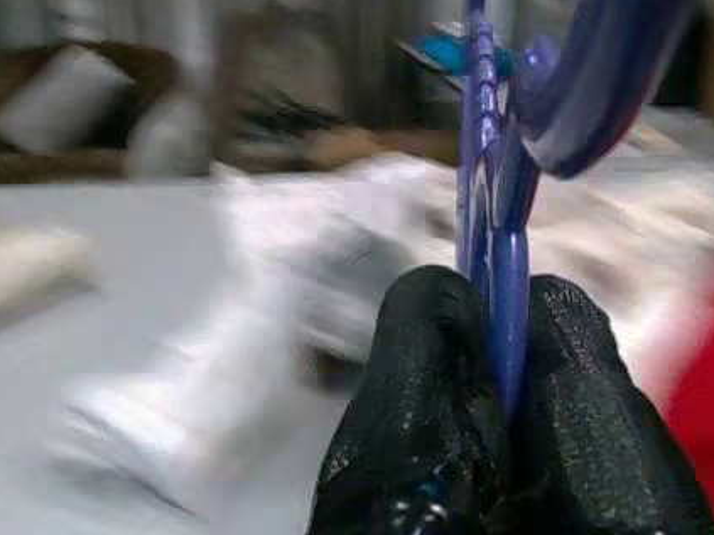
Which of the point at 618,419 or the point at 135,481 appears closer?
the point at 618,419

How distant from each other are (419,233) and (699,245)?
201 millimetres

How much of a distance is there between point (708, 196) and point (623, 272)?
20.3 centimetres

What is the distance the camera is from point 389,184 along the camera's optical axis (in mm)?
503

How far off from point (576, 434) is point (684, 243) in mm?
461

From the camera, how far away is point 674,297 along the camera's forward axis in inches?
16.18

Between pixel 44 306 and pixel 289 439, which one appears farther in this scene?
pixel 44 306

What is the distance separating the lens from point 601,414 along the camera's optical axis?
0.064m

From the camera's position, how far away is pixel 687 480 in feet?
0.197

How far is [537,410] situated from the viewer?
2.66 inches

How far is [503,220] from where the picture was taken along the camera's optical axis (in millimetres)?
76

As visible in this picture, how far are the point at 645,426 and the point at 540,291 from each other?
2.4 cm

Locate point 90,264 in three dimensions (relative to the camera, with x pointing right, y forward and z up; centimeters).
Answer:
(-22.0, 59.2, 0.3)

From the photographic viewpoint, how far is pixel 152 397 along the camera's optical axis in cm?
39.8

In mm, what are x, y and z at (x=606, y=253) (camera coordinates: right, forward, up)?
(154, 415, 8)

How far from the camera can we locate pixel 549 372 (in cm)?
7.0

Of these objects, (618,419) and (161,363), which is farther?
(161,363)

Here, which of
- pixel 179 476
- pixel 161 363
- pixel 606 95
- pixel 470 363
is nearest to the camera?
pixel 606 95

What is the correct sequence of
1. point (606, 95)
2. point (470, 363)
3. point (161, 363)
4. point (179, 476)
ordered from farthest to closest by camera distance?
1. point (161, 363)
2. point (179, 476)
3. point (470, 363)
4. point (606, 95)

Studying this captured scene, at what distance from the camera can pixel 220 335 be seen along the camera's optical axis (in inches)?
17.84

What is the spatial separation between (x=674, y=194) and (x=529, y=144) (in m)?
0.556

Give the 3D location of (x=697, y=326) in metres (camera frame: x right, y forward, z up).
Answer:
(0.193, 0.377, -0.034)
